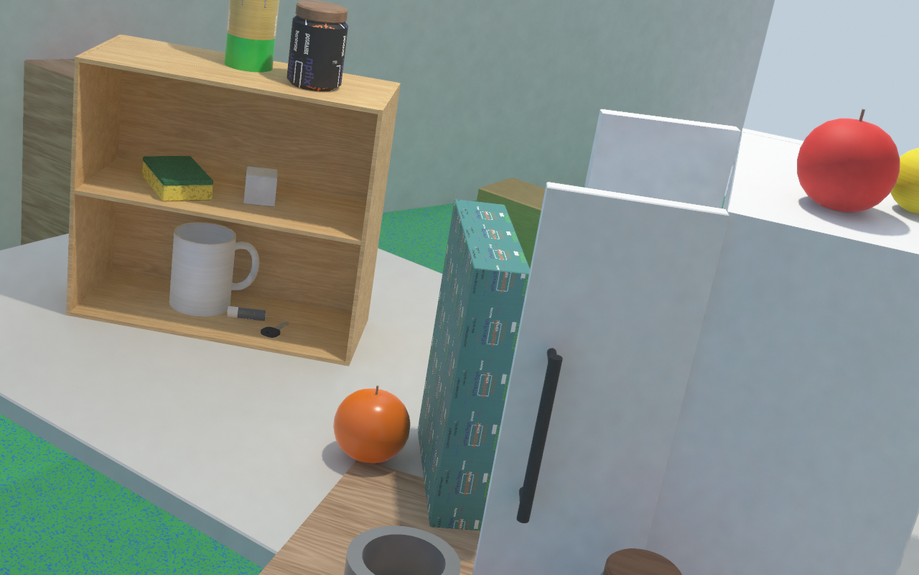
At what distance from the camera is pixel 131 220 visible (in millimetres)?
1653

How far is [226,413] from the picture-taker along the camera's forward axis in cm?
137.8

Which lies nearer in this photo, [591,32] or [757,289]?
[757,289]

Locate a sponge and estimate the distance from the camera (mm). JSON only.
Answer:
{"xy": [177, 178], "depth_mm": 1498}

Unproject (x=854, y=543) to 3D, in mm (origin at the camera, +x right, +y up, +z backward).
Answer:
(335, -217, -1023)

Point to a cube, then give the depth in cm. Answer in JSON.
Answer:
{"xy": [260, 186], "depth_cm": 152.2}

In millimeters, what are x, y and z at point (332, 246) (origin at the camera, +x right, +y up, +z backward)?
(-173, 56, -1641)

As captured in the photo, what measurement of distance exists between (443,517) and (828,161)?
20.57 inches

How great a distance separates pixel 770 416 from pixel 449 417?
0.321m

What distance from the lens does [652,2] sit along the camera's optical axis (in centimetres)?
541.0

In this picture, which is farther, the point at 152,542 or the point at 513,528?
the point at 152,542

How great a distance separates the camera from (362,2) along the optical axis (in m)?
4.346

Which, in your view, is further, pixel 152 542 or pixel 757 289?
pixel 152 542

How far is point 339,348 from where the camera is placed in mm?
1566

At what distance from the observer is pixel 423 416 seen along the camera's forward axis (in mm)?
1366

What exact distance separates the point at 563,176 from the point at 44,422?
14.129 feet

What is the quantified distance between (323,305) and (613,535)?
2.354 feet

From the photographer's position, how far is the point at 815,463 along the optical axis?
100.8 centimetres

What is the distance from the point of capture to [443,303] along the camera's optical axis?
4.260 feet
